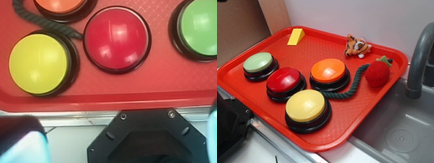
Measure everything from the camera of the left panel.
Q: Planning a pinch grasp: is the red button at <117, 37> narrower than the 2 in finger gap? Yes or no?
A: No
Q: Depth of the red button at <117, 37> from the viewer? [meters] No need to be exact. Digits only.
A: 0.25
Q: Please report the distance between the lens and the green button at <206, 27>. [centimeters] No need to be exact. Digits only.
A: 26
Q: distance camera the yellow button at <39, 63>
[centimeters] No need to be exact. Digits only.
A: 23
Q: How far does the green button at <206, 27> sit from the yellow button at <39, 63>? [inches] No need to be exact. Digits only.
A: 8
